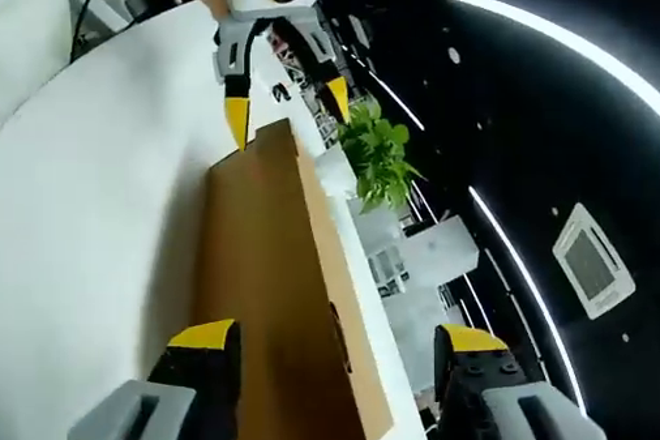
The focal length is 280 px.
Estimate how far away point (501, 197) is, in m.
3.396
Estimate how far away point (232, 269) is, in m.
0.189
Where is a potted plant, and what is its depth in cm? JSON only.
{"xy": [372, 142], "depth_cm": 77.8}
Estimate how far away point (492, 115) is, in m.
2.796
